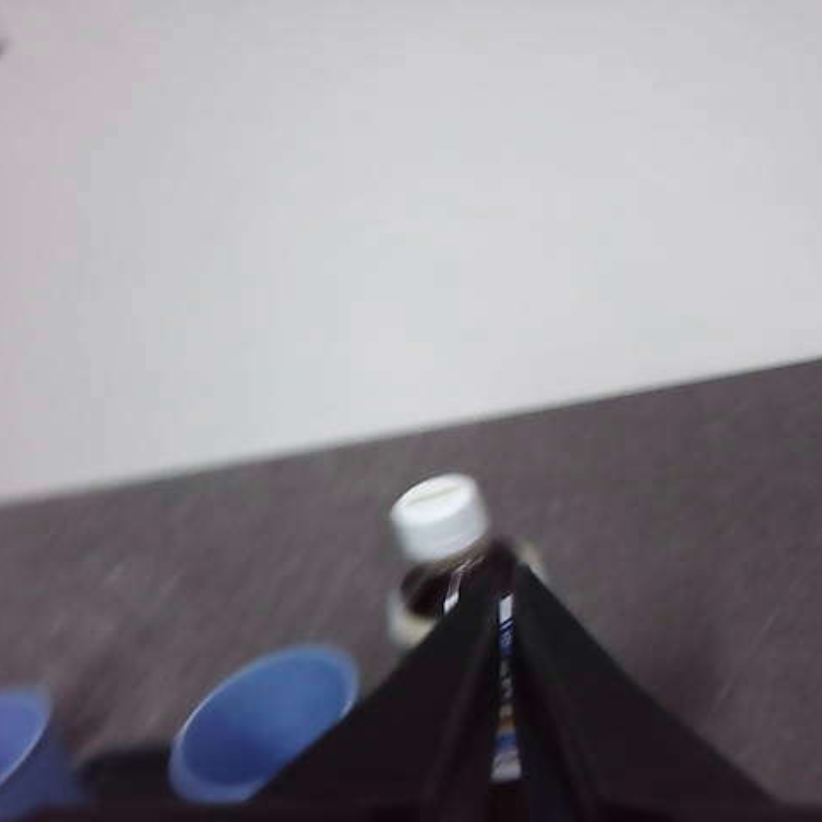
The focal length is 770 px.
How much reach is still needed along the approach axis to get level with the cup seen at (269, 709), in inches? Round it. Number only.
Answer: 8
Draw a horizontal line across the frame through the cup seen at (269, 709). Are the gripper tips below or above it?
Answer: above
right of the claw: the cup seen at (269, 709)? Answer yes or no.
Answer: no
